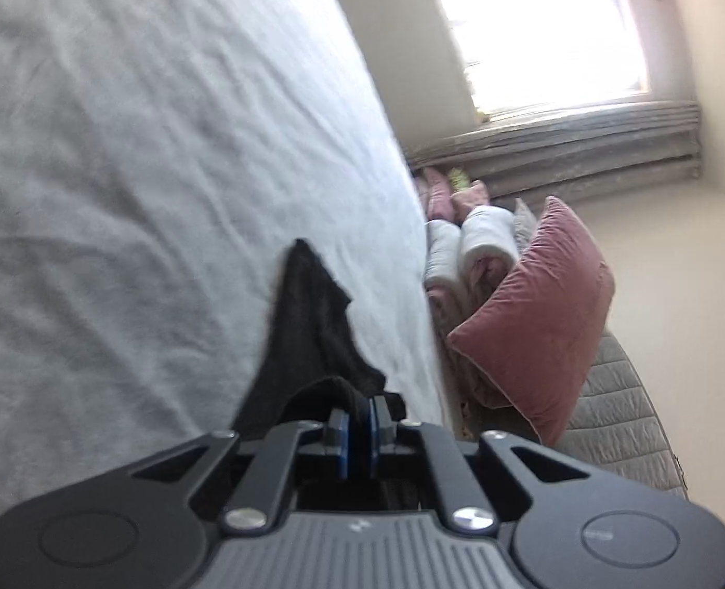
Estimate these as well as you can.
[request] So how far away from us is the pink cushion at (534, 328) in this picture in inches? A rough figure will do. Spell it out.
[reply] Thirty-four inches
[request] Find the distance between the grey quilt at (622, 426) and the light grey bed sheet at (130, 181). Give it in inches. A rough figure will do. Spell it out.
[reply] Fifty-four inches
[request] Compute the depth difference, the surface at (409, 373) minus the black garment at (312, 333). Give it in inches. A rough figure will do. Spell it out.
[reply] Eleven inches
